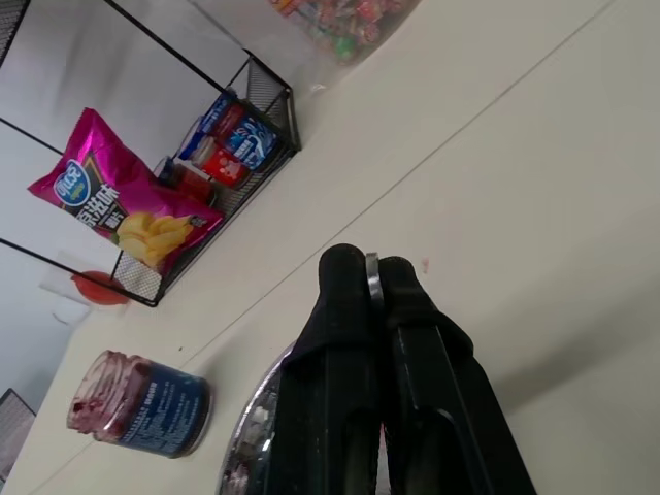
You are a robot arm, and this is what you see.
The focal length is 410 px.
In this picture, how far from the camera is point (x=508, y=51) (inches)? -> 9.9
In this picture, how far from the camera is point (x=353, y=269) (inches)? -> 3.5
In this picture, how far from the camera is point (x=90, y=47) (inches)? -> 21.7
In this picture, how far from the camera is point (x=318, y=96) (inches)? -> 18.7
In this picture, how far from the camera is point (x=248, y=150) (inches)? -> 17.0
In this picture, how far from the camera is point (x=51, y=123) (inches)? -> 24.2
